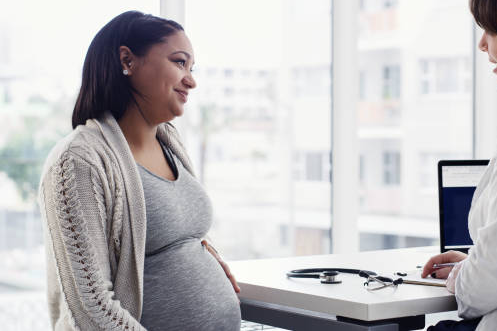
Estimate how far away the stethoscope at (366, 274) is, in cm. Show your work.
Edges: (292, 270), (401, 284)
True size ~ 27.9 cm
Size in pixels = sqrt((401 - 292)**2 + (284 - 270)**2) = 110 px
Focal length ~ 700 px
Distance from the camera = focal length * true size / size in pixels = 700 * 27.9 / 110 = 177.5 cm
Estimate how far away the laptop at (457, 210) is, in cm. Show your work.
Edges: (463, 159), (464, 252)
True size ~ 27.4 cm
Size in pixels = sqrt((464 - 463)**2 + (252 - 159)**2) = 93 px
Distance from the camera = focal length * true size / size in pixels = 700 * 27.4 / 93 = 206.2 cm
